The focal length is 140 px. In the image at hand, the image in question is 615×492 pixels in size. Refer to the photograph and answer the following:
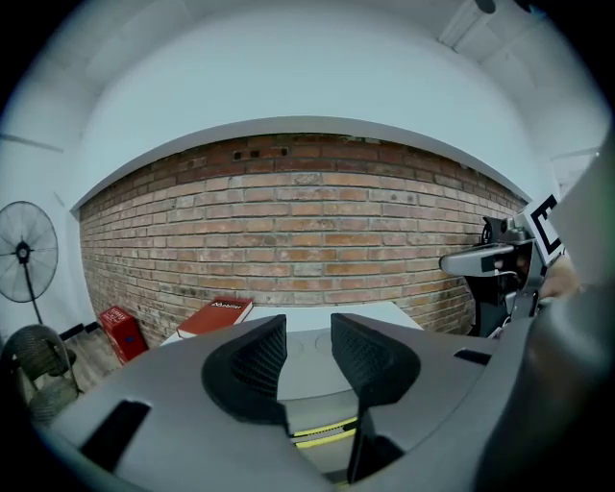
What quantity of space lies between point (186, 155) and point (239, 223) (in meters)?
0.44

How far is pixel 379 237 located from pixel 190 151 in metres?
0.90

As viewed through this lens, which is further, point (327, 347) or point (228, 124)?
point (228, 124)

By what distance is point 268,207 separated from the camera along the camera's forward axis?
1.695 feet

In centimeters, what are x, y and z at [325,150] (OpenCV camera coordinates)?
(6.6, -37.0, 50.1)

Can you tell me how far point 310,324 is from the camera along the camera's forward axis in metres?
0.45

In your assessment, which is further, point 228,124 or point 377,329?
point 228,124

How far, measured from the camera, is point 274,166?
503 millimetres

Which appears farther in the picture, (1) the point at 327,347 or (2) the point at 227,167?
(2) the point at 227,167

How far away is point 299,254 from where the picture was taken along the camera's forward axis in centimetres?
53.4

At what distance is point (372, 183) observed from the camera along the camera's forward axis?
1.691 feet

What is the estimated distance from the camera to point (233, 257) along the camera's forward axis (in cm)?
52.8

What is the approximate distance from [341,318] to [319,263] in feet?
1.47

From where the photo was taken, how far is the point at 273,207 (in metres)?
0.52

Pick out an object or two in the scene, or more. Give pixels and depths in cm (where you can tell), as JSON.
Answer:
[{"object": "box", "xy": [214, 317], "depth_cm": 39.3}, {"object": "knife", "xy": [323, 433]}]

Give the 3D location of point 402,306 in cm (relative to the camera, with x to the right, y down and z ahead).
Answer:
(42.7, 27.4, 56.4)

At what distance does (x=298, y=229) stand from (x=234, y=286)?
1.130 feet

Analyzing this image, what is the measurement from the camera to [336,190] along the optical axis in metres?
0.52
